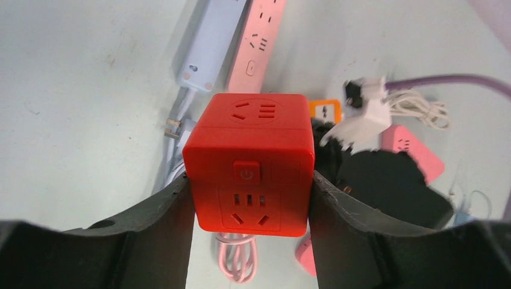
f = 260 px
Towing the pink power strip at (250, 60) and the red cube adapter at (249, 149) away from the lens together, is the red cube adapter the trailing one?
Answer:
yes
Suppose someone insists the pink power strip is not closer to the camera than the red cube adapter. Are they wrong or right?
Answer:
right
